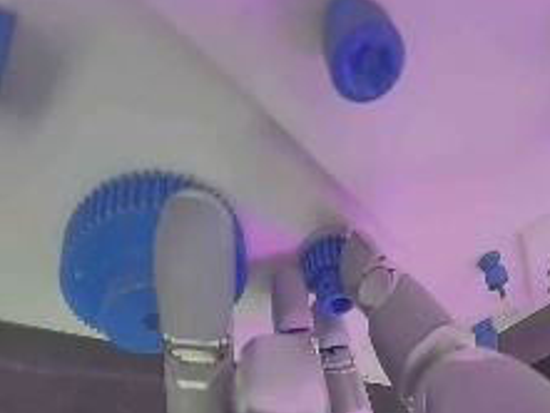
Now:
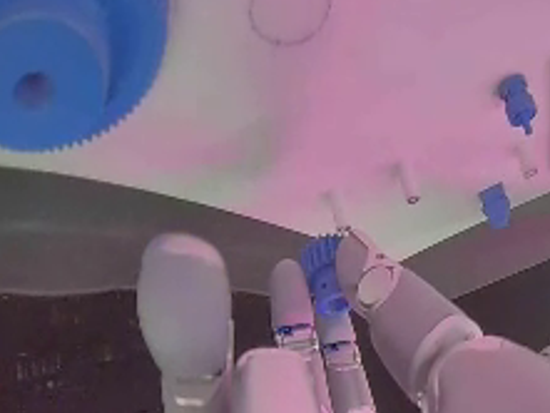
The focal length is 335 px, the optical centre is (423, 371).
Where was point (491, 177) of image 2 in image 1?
[480, 316]
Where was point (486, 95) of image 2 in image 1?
[468, 269]
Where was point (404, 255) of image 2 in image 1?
hidden
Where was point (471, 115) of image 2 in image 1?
[458, 284]
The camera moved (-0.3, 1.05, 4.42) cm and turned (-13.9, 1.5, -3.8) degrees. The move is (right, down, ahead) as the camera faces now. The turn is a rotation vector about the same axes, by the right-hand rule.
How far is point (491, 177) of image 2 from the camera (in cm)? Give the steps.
In image 1: (480, 316)
Lens distortion: too large to triangulate
Depth ≈ 22.2 cm
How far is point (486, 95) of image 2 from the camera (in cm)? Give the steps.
In image 1: (468, 269)
Lens distortion: too large to triangulate
Depth ≈ 13.5 cm
